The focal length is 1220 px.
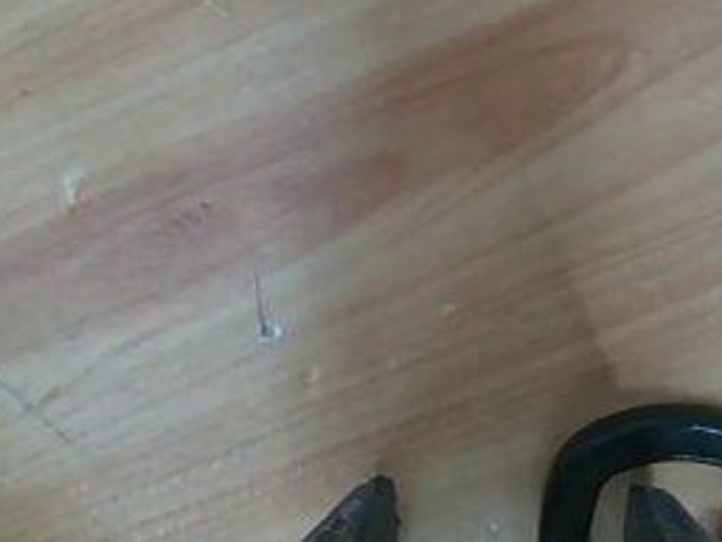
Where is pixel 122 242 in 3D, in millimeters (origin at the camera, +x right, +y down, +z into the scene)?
(-27, -3, 144)

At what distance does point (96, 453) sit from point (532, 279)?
58 millimetres

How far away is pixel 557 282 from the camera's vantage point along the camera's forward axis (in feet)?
0.45

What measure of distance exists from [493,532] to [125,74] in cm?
6.9

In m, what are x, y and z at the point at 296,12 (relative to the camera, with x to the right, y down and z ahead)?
(-0.006, -0.027, 0.132)

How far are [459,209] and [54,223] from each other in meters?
0.05

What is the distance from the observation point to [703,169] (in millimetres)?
131

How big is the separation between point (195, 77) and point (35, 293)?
33mm

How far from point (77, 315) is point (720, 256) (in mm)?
75

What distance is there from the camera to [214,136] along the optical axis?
0.452 ft

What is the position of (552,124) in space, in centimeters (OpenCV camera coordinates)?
(2.1, -1.6, 13.2)

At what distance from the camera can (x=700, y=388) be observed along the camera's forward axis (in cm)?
13.9

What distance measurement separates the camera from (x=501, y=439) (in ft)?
0.48

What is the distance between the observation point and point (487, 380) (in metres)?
0.14

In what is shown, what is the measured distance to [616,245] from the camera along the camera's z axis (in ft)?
0.44

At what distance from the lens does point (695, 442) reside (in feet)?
0.46

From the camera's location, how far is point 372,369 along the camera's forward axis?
5.70 inches
